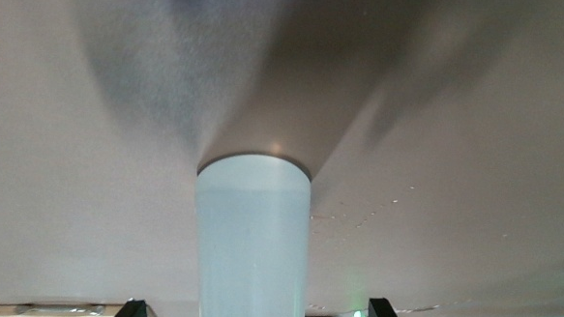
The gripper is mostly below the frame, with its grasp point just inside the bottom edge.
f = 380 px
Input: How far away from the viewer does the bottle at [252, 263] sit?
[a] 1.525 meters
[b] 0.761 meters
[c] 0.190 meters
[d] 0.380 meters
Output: [c] 0.190 meters
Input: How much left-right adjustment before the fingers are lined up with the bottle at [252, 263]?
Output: left: 0.005 meters
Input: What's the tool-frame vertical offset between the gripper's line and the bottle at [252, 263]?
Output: up: 0.008 meters
